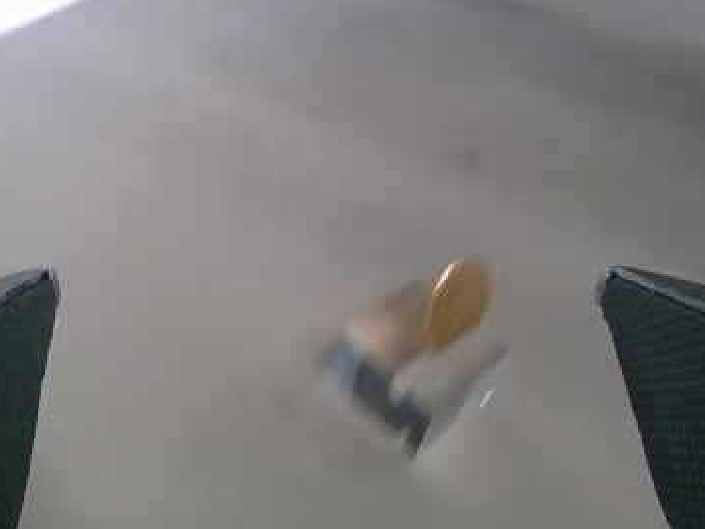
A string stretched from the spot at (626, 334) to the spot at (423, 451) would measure 7 cm.
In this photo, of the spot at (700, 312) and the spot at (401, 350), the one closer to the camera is the spot at (700, 312).
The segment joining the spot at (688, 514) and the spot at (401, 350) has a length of 8 cm.
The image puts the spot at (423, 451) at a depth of 17 cm.
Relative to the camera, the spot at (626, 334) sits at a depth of 10 cm.
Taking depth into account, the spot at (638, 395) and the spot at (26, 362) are 7 cm apart.
